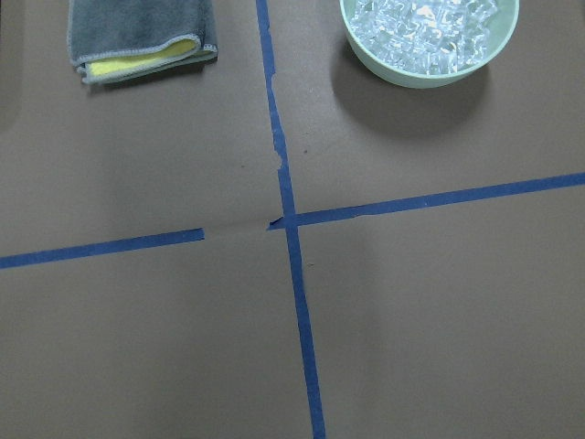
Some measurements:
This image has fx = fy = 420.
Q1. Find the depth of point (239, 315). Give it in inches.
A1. 13.2 inches.

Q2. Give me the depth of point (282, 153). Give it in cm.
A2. 35.6 centimeters.

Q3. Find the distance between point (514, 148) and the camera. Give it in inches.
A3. 13.9 inches.

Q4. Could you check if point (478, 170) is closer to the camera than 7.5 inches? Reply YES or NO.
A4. NO.

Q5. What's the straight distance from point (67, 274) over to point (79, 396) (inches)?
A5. 3.8 inches.

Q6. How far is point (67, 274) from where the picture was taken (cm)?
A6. 34.3 centimeters.

